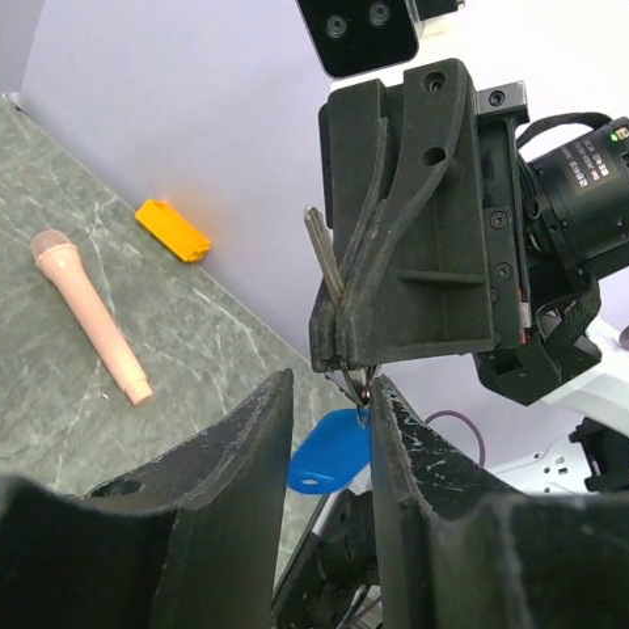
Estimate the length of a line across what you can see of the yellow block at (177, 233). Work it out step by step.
True size ~ 10.9 cm
Edges: (143, 203), (202, 256)
Size in the image = sqrt((202 - 143)**2 + (256 - 203)**2) = 79 px
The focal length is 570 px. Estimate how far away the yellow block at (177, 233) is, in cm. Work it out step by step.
Distance = focal length * true size / size in the image = 570 * 10.9 / 79 = 78.6 cm
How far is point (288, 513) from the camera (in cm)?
68.5
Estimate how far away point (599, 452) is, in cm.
50.1
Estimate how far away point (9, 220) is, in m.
0.688
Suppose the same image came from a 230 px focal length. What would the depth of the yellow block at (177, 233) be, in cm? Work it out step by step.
Distance = focal length * true size / size in the image = 230 * 10.9 / 79 = 31.7 cm
